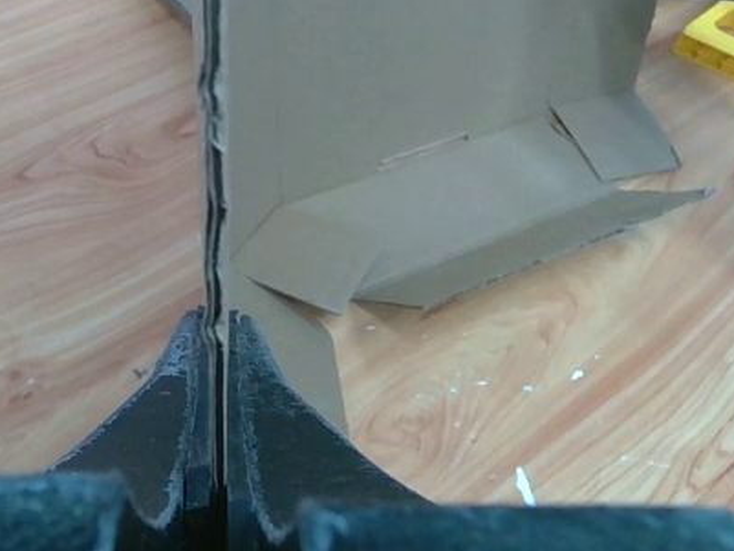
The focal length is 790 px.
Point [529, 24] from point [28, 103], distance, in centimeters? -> Roughly 26.8 cm
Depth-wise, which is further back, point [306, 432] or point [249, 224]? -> Point [249, 224]
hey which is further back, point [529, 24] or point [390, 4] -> Point [529, 24]
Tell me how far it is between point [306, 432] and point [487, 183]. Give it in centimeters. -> Roughly 36.2 cm
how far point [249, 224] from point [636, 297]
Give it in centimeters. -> Roughly 19.5 cm
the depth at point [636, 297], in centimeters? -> Roughly 42.0 cm
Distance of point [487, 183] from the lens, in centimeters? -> Roughly 44.0 cm
